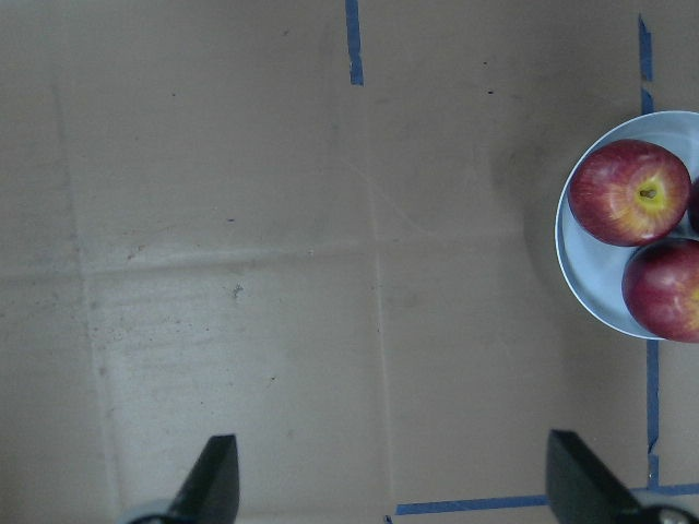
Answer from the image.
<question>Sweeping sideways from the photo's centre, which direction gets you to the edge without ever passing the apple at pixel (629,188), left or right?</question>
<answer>Left</answer>
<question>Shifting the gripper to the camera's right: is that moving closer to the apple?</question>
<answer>Yes</answer>
